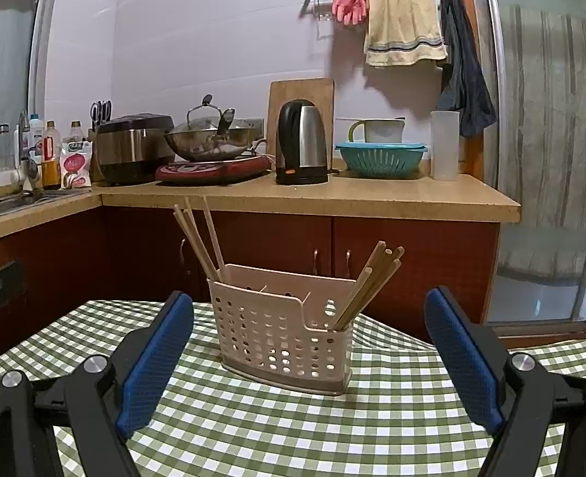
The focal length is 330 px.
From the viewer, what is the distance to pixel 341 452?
0.306 meters

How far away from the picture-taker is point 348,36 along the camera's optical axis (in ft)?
3.538

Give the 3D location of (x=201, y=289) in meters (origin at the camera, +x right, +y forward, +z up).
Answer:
(-0.249, 0.885, -0.142)

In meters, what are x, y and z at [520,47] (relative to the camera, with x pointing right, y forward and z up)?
(1.043, 1.067, 0.849)

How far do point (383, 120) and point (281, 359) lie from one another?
2.653 feet

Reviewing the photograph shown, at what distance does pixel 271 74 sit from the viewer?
1.207 meters

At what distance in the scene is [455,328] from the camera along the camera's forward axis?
9.2 centimetres

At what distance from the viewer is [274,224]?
0.763 meters

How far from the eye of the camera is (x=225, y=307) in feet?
1.369

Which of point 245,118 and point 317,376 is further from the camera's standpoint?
point 245,118

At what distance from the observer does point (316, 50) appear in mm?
1130

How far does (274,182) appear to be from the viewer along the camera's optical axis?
0.949 meters

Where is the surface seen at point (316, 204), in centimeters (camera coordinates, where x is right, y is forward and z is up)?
(5.0, 70.2, 7.2)

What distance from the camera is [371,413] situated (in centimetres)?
36.2

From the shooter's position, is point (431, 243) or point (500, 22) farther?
point (500, 22)

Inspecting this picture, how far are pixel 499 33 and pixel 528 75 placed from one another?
297 millimetres

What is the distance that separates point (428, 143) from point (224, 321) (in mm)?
1006

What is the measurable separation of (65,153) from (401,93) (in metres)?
1.311

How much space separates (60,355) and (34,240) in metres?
0.427

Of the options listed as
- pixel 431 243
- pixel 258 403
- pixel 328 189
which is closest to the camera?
pixel 258 403

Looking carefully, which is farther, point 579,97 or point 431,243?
point 579,97

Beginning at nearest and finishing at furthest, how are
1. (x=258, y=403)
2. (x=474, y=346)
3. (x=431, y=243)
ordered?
1. (x=474, y=346)
2. (x=258, y=403)
3. (x=431, y=243)

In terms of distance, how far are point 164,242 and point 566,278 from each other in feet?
5.897
